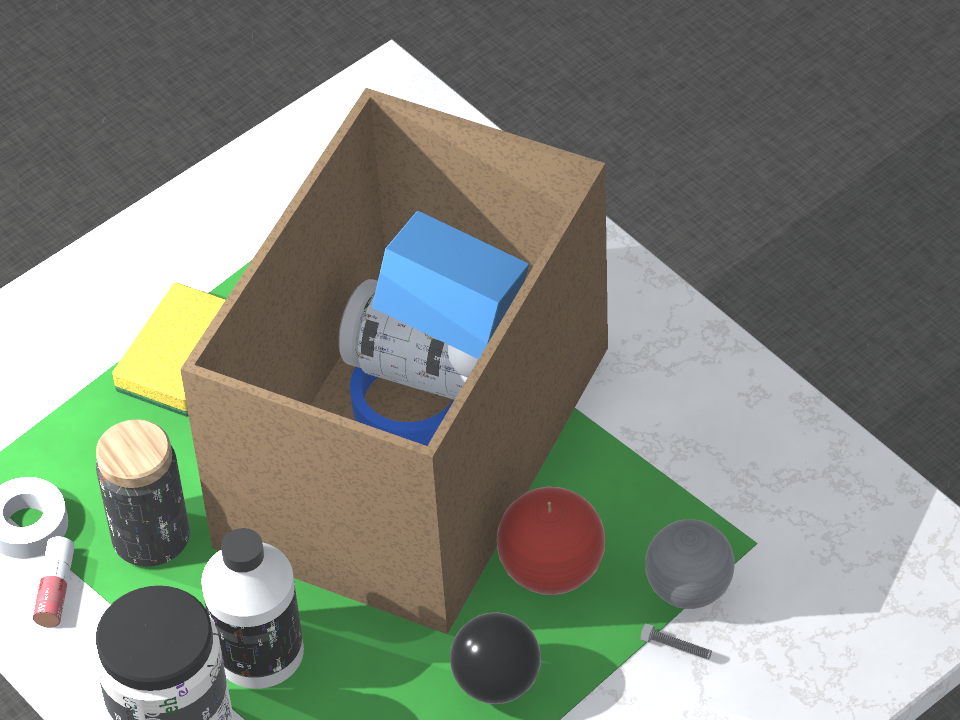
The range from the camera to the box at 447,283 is 240 cm.
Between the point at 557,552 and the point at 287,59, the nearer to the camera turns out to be the point at 557,552.
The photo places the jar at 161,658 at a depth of 228 cm.
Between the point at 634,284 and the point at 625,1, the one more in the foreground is the point at 634,284.
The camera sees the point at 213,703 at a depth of 232 cm.
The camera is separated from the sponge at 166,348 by 260 cm.
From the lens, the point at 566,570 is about 242 cm away.
